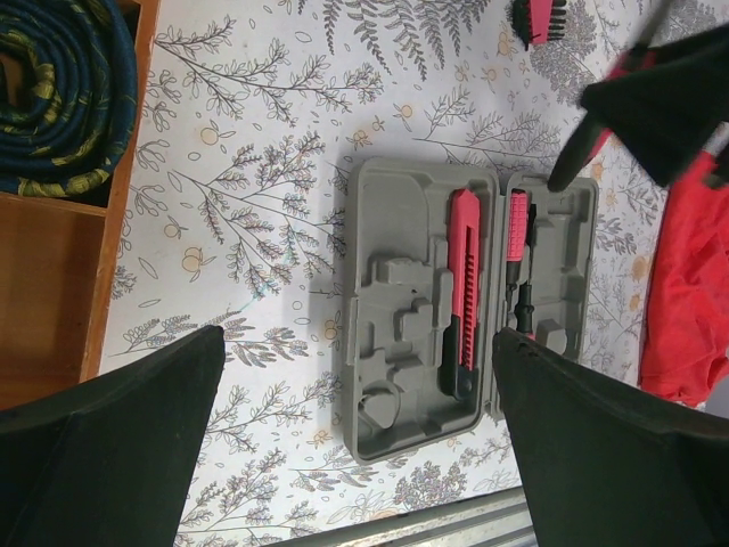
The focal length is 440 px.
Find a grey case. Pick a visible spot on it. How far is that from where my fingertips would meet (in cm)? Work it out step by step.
Where the fingertips would meet: at (355, 335), depth ≈ 14.9 cm
Grey case: at (399, 278), depth ≈ 29.5 cm
Ahead = object depth - fingertip depth = 29.5 - 14.9 = 14.6 cm
Right of the fingertips ≈ 2.5 cm
Down from the fingertips ≈ -1.9 cm
Total distance = √(ahead² + right² + down²) = √(14.6² + 2.5² + (-1.9)²) = 14.9 cm
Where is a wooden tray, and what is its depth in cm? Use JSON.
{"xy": [59, 244], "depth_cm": 20.5}
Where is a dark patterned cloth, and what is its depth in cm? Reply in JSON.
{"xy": [64, 141], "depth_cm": 17.1}
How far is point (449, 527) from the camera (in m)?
0.390
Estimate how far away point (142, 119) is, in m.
0.220
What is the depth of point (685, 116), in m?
0.222
